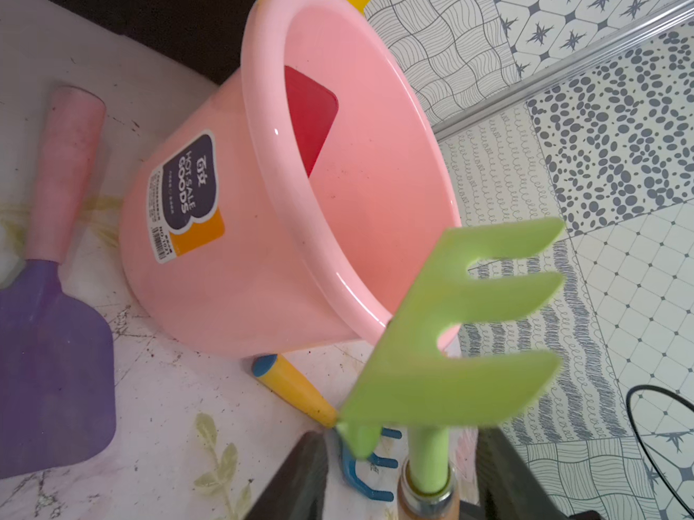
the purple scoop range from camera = 8 in
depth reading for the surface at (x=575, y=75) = 27 in
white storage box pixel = not in the image
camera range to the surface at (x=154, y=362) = 11 in
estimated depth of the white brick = not in the image
